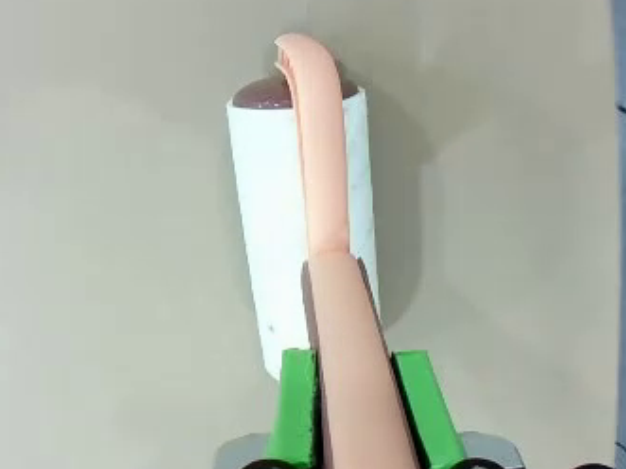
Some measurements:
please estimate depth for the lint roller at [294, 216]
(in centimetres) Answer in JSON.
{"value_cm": 20.5}
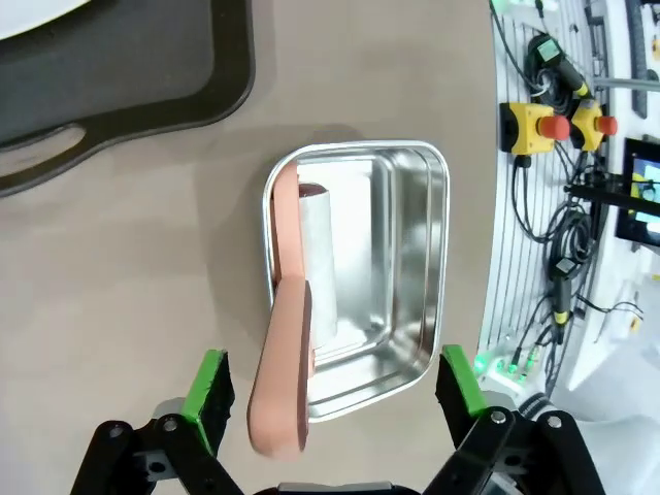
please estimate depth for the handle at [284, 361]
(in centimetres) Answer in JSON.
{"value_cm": 13.7}
